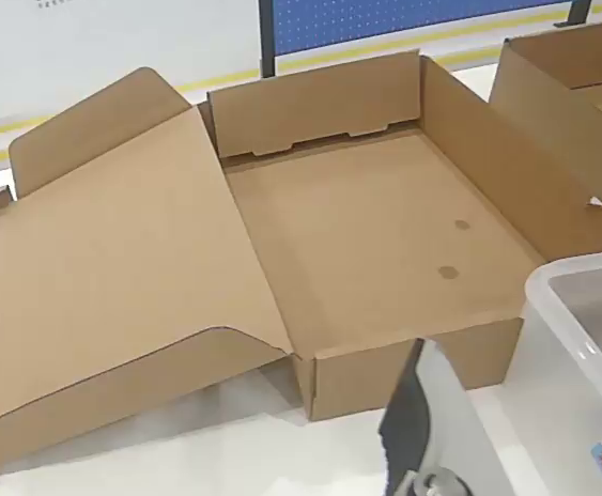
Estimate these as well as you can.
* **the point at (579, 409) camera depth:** 259 millimeters
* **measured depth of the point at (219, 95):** 500 millimeters
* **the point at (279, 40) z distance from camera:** 2440 millimeters
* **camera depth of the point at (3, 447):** 251 millimeters
